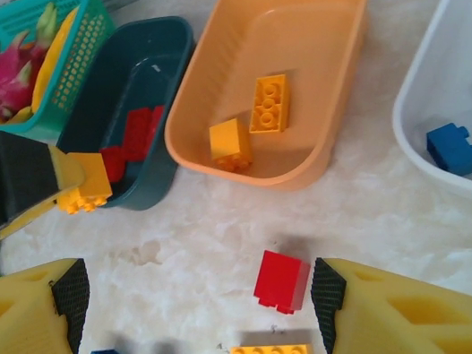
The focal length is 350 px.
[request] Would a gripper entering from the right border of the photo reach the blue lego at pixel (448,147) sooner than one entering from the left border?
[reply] yes
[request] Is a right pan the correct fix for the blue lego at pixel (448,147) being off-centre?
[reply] yes
